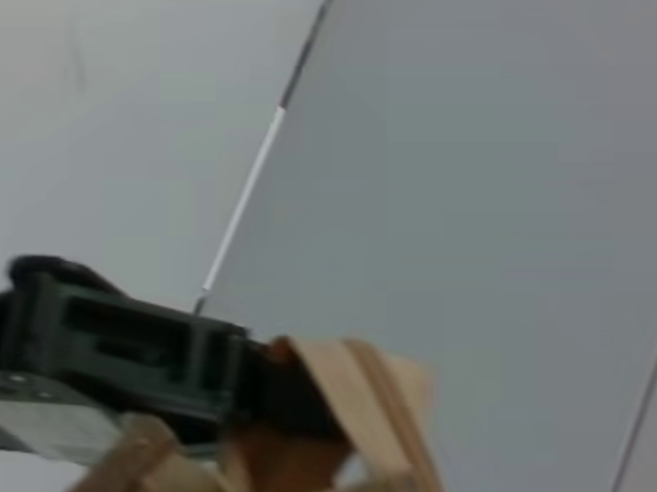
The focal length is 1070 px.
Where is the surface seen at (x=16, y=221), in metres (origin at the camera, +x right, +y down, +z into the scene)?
(-0.230, -0.018, 0.786)

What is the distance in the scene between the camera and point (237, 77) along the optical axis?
0.850 m

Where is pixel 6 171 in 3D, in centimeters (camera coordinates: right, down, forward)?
(-23.5, -5.4, 77.8)

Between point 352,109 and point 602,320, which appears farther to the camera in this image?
point 352,109

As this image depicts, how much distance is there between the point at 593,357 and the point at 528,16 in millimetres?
239

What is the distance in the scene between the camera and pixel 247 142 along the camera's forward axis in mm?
860

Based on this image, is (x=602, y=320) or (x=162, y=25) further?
(x=162, y=25)

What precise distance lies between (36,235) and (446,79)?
1.052ft

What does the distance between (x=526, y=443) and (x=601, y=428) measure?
4.4 centimetres

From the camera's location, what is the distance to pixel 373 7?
813 millimetres

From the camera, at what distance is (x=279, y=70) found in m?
0.865

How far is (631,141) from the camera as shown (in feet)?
2.001

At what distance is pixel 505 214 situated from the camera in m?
0.653

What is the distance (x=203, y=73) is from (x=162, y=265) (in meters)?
0.153

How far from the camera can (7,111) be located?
77.3cm

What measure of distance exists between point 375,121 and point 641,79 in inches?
8.06

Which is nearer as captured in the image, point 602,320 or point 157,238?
point 602,320

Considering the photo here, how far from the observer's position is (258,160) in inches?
34.22

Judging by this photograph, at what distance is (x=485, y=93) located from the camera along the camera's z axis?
700mm

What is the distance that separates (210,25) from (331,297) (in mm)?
248

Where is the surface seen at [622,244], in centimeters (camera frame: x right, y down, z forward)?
(15.8, -0.1, 59.0)
